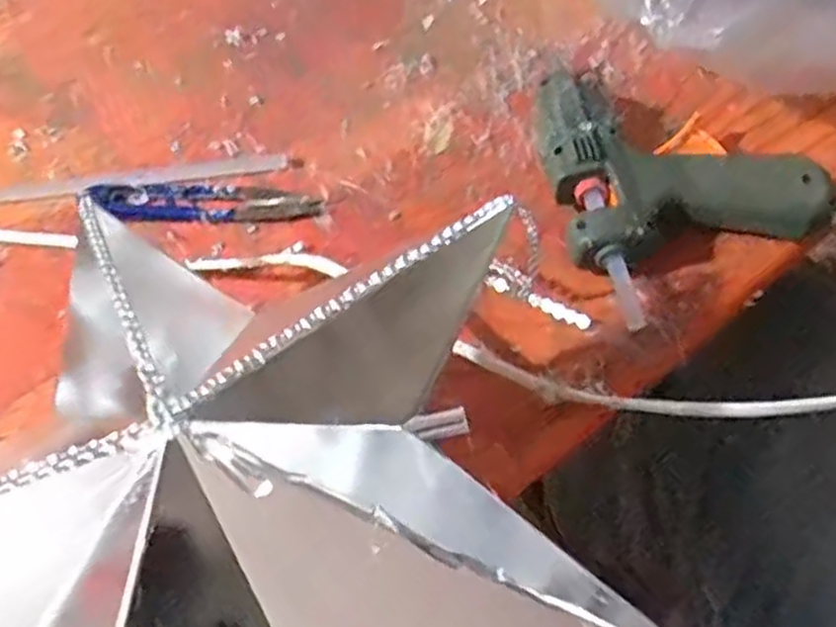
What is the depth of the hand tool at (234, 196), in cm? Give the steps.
Edge pixels: (96, 204), (325, 204)
Actual span parallel to the image plane ≈ 11.0 cm
Span in pixels = 325 − 96 = 229 px
Focal length ≈ 780 px
Depth = focal length × actual span / span in pixels = 780 × 11.0 / 229 = 37.5 cm
